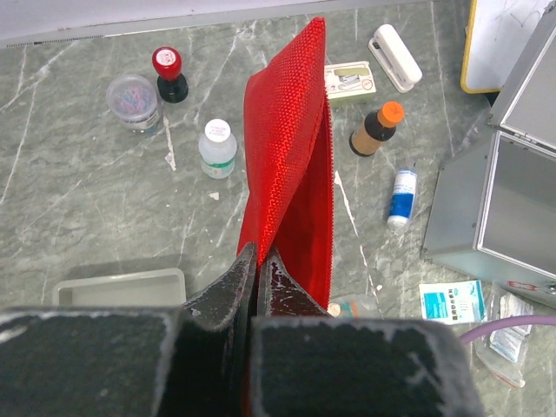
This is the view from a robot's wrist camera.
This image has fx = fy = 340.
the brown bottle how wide 1.7 inches.
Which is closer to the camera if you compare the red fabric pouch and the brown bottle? The red fabric pouch.
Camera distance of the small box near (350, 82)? 19.6 inches.
